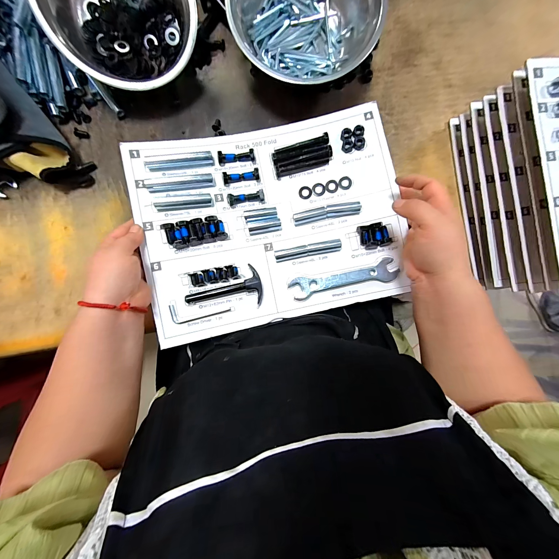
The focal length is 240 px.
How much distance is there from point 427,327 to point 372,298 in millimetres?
77

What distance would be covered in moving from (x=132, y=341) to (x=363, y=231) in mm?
330

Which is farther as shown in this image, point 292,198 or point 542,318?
point 542,318

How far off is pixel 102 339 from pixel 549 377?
188.6 centimetres

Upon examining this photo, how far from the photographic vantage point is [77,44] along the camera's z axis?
0.324m

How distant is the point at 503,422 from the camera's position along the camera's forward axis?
230mm

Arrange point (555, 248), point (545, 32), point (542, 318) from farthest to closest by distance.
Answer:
point (542, 318) > point (545, 32) > point (555, 248)

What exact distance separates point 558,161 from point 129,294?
1.749 feet

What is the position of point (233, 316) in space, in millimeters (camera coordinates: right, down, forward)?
(-64, 52, 336)

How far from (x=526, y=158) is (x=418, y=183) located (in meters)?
0.151

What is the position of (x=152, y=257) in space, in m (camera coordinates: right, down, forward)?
(-0.170, -0.030, 0.319)

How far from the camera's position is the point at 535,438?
0.574 ft

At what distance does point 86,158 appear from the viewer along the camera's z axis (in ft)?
1.211

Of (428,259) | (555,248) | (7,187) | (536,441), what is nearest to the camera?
(536,441)

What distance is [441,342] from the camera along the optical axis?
0.281m

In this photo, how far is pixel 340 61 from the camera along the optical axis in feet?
1.215

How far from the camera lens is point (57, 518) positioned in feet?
0.499

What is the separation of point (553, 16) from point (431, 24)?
229mm

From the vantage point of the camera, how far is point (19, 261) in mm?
356

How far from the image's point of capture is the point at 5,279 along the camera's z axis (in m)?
0.352

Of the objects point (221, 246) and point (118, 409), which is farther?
point (221, 246)

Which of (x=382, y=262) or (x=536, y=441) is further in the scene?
(x=382, y=262)

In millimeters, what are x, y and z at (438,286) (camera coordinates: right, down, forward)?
(174, 8, 260)
